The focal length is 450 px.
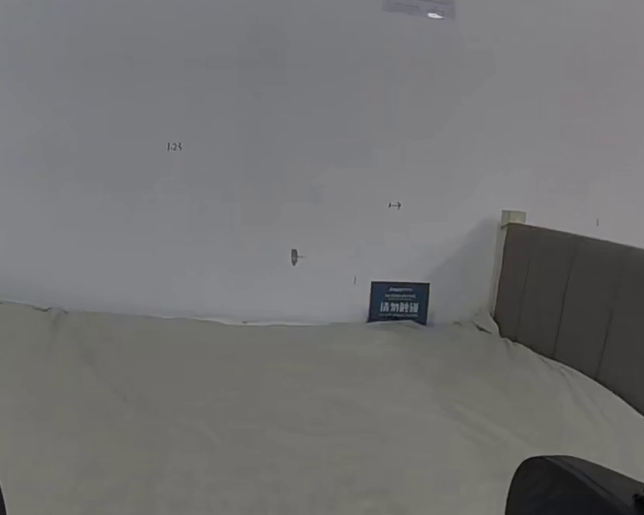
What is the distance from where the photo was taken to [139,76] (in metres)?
1.068

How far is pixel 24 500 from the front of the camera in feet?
1.256

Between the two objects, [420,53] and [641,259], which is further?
[420,53]

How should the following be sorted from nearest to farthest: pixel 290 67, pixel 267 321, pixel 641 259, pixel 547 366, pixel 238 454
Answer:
pixel 238 454 → pixel 641 259 → pixel 547 366 → pixel 290 67 → pixel 267 321

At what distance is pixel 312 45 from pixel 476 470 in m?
1.062

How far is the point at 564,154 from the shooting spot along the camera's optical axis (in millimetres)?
1283

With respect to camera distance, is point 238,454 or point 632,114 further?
point 632,114

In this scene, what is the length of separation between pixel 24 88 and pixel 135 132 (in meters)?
0.381

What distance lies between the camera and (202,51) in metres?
1.083

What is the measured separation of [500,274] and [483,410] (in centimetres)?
55.6

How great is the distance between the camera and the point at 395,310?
4.181ft

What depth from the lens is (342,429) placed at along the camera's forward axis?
656 mm

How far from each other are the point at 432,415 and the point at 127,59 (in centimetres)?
112.8

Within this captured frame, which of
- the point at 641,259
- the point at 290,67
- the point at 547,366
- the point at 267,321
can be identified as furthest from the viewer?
the point at 267,321

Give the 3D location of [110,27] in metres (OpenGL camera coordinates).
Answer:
(-0.572, 0.643, -1.030)

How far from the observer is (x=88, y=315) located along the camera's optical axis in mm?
1037

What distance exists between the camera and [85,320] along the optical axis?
39.26 inches

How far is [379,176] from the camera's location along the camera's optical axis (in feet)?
3.967

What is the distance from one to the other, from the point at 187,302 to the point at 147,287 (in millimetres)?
120

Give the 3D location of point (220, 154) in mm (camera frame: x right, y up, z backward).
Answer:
(-265, 273, -1137)

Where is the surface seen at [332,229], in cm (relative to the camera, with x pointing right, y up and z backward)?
(3.1, 7.7, -121.3)

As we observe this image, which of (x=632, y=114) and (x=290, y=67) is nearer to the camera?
(x=290, y=67)

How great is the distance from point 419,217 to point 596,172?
26.60 inches
